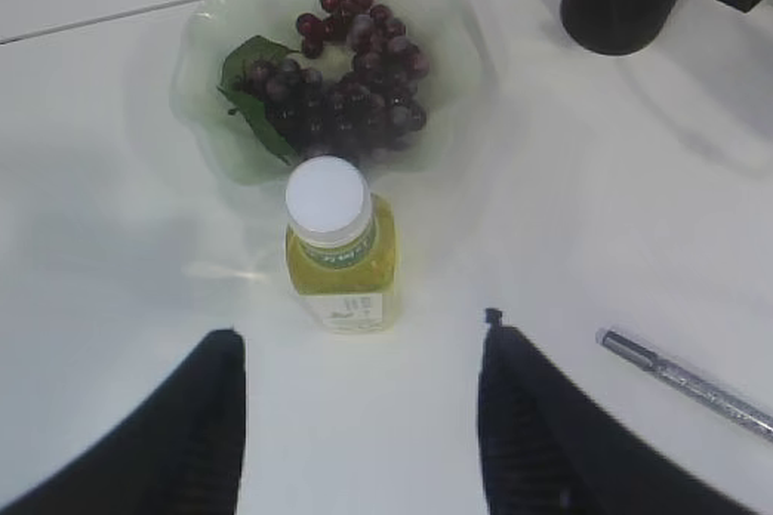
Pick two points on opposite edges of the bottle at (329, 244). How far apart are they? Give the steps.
Physical span: about 5.9 cm
Edges: (286, 244), (396, 244)
Span in the image = 396 - 286 = 110 px
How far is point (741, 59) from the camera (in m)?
0.563
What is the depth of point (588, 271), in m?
0.512
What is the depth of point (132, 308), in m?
0.535
